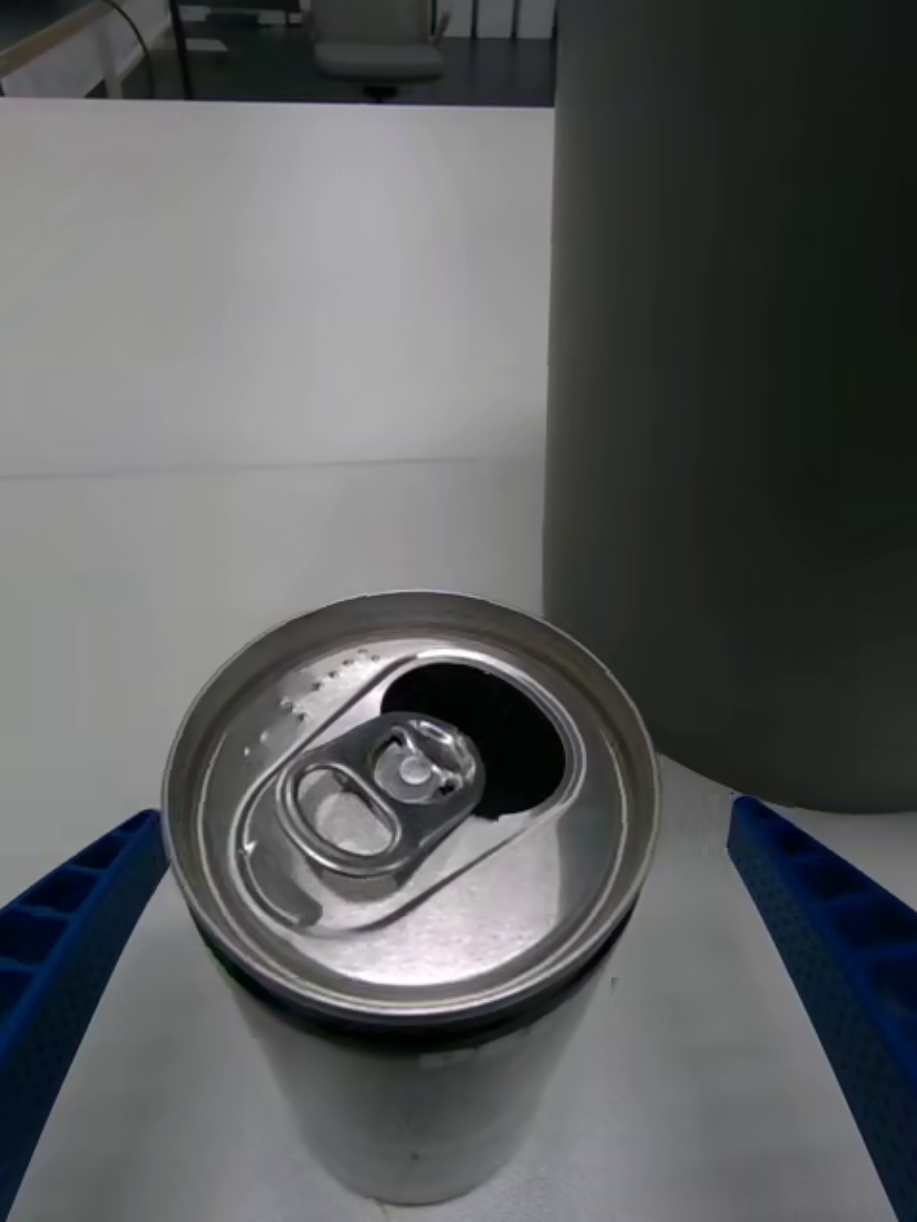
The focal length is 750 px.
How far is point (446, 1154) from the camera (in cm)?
10.6
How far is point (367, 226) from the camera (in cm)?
49.1
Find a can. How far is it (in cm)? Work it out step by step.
Position in the image: (411, 867)
Opposite edges: (229, 981), (657, 764)
Apparent size = √((657 − 229)² + (981 − 764)²) = 480 px
True size ≈ 4.9 cm
Depth = focal length × true size / apparent size = 750 × 4.9 / 480 = 7.7 cm
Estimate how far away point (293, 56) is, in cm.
290.6
